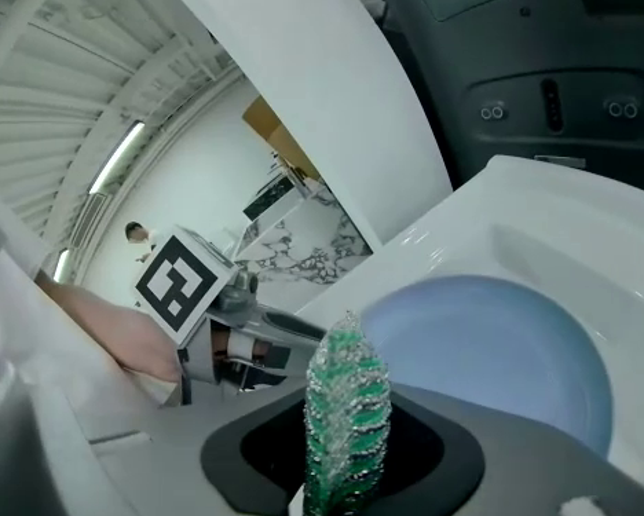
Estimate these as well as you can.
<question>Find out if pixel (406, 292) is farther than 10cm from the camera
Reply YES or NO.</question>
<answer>YES.</answer>
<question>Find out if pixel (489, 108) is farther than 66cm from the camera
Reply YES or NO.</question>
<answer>NO.</answer>
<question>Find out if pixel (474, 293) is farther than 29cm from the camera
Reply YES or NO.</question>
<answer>NO.</answer>
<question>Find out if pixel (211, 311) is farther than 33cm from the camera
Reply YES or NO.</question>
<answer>NO.</answer>
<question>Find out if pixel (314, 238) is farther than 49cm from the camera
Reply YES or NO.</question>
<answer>YES.</answer>
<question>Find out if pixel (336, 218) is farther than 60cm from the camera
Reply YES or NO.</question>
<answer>YES.</answer>
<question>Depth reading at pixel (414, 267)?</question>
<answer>22.9cm.</answer>
